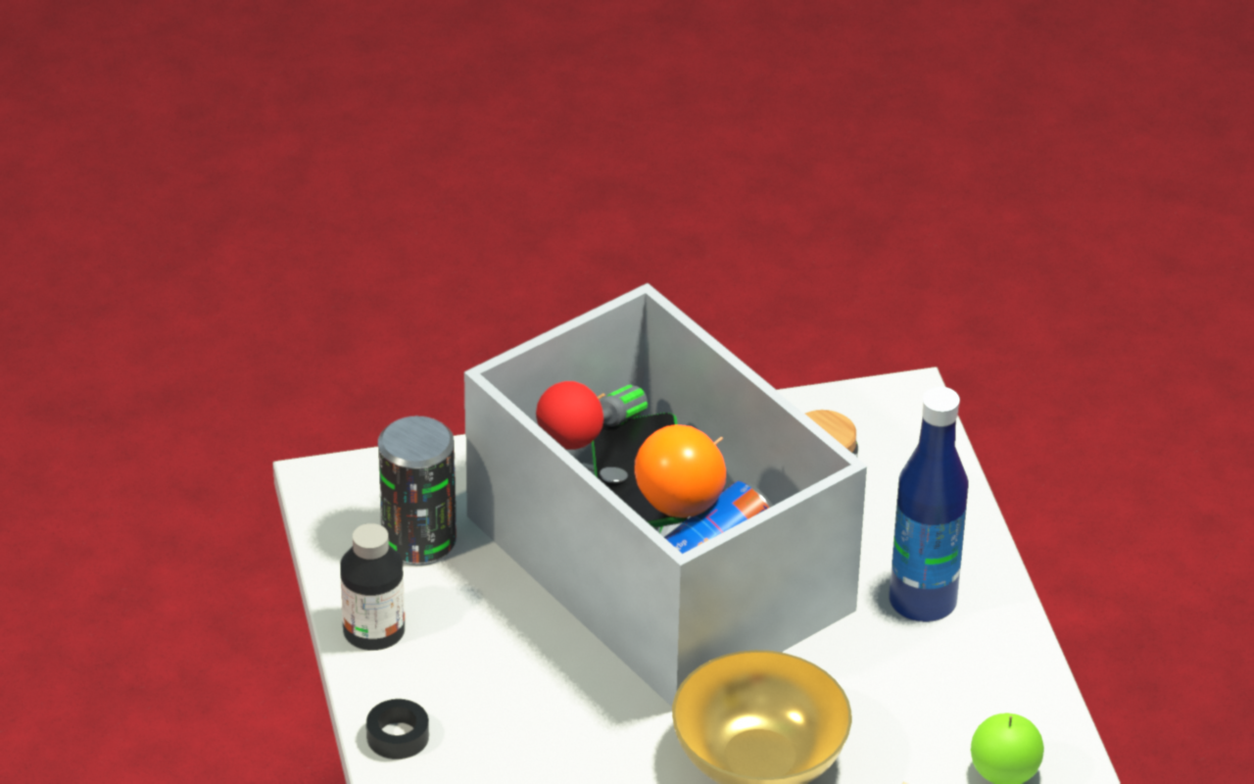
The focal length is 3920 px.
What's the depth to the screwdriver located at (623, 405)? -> 3.45 metres
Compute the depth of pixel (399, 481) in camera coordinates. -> 3.38 metres
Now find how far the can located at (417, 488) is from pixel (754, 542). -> 0.32 metres
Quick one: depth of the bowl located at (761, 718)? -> 3.30 metres
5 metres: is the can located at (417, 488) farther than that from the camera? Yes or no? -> No
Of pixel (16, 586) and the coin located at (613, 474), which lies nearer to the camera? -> The coin located at (613, 474)
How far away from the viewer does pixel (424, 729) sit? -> 3.27 metres
